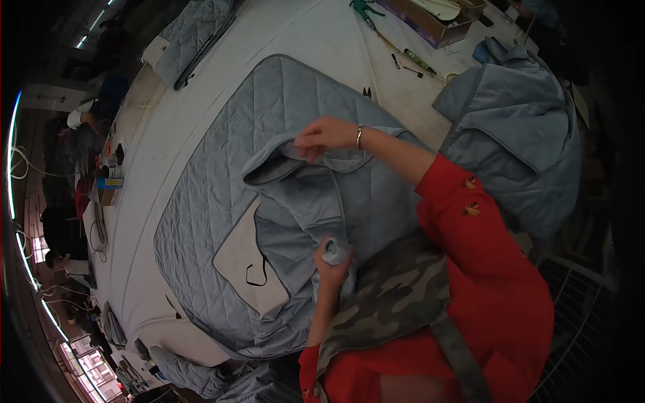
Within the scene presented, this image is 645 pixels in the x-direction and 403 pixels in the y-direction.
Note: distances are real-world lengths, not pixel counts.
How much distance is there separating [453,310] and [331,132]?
1.016ft

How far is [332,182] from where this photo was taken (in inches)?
19.54

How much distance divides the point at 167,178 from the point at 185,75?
49.9 cm

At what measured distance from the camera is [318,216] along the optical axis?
0.49 m

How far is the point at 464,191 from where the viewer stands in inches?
9.89

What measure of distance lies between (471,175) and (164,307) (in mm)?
1291

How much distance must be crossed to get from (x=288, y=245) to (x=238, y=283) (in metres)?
0.28

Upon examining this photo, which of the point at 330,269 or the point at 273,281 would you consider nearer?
the point at 330,269

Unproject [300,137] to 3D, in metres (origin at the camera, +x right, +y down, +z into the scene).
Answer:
(-0.021, -0.135, 0.355)

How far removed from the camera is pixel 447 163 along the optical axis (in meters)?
0.28

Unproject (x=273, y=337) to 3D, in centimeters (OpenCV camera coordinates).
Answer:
(-12.3, 40.5, 57.2)

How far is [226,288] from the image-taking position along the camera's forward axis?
664mm

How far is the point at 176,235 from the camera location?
71.4 cm

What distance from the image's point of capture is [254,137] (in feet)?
1.93

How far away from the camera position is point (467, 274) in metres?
0.17

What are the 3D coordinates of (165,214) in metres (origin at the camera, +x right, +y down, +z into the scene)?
(-0.634, 0.006, 0.732)

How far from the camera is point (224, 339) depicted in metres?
0.66

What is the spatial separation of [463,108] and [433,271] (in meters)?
0.45

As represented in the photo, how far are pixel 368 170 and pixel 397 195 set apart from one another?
0.10 metres
